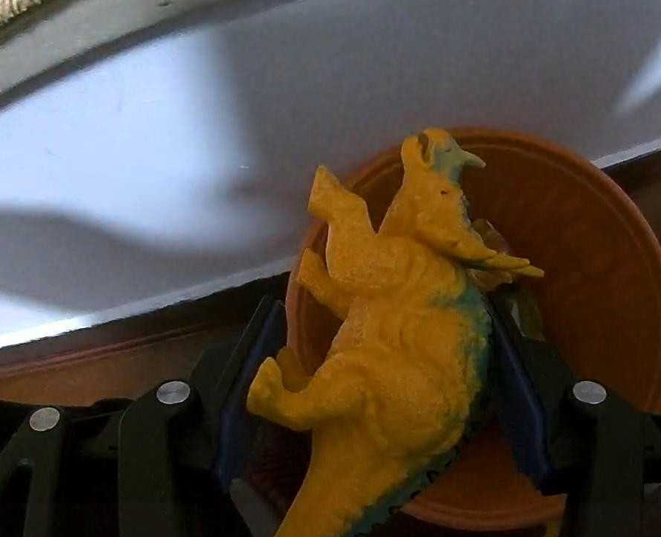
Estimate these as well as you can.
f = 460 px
Depth-wise, the spot at pixel (x=173, y=257) or the yellow dinosaur seen at (x=403, y=307): which comes first?
Answer:
The yellow dinosaur seen at (x=403, y=307), I think.
Which would the camera see as farther away: the spot at pixel (x=366, y=188) or the spot at pixel (x=59, y=362)?
Answer:
The spot at pixel (x=59, y=362) lies farther out.
What's the depth of the spot at pixel (x=466, y=315) in this frame?
Answer:
Close to 3.7 inches.
What's the camera's distance to the spot at pixel (x=509, y=105)?
Answer:
10.0 inches or so.
Which is closest to the camera between the spot at pixel (x=161, y=137) and the spot at pixel (x=156, y=336)?
Answer:
The nearer one is the spot at pixel (x=161, y=137).
